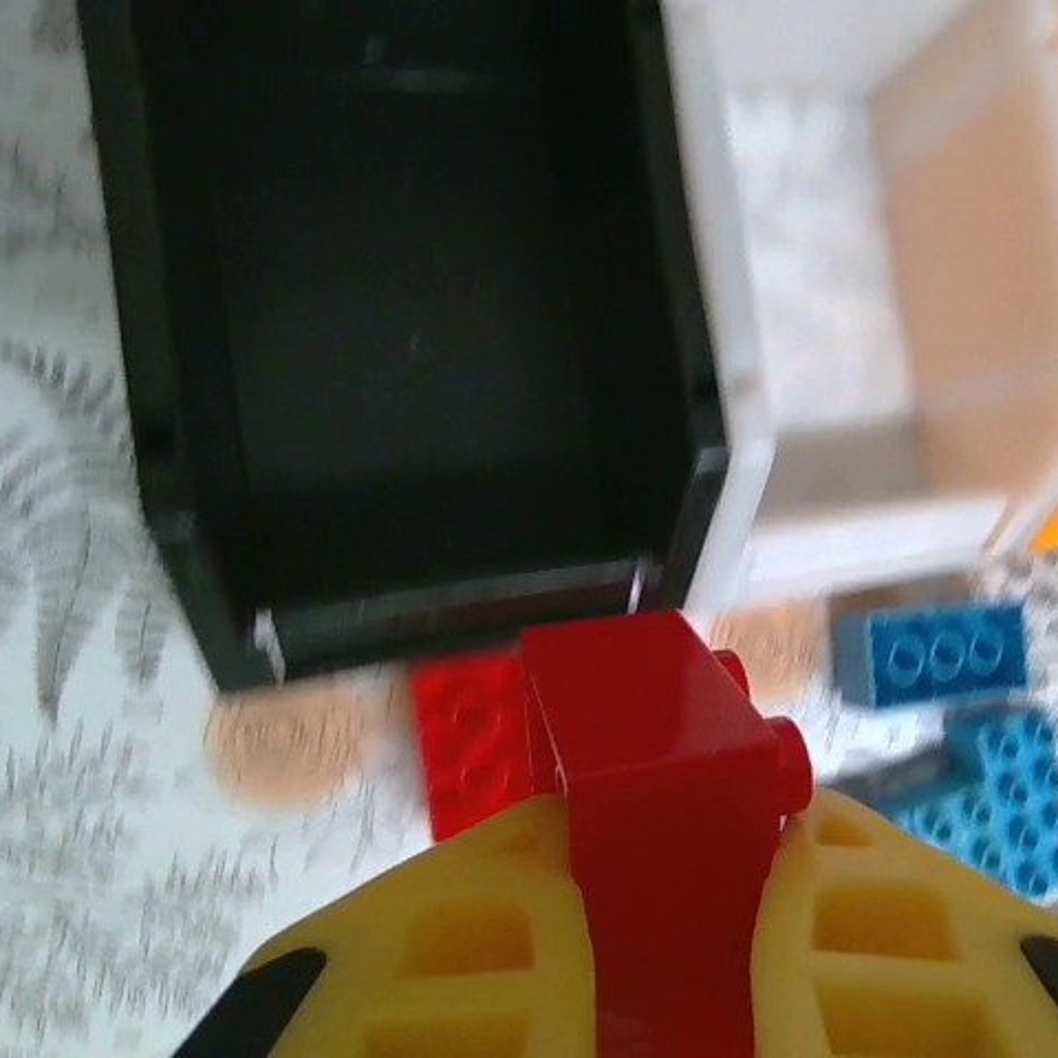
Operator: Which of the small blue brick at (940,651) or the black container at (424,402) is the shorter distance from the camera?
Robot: The black container is closest.
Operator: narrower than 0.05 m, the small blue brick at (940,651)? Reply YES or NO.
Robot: YES.
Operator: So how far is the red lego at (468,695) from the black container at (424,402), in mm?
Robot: I'd say 85 mm.
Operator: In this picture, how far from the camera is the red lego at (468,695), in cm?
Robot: About 23.3 cm from the camera.
